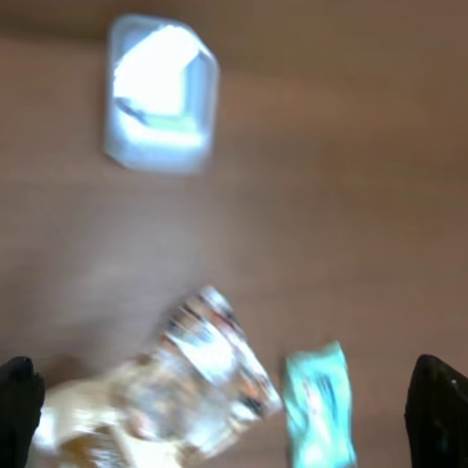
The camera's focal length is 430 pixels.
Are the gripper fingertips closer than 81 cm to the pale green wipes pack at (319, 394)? Yes.
